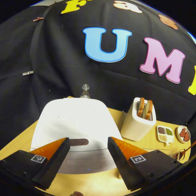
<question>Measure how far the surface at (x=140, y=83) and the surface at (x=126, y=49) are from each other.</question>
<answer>Approximately 265 millimeters.</answer>
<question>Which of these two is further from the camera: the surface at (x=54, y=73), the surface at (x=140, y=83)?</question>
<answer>Looks like the surface at (x=54, y=73).</answer>
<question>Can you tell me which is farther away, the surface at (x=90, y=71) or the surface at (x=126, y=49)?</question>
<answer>It's the surface at (x=90, y=71).</answer>
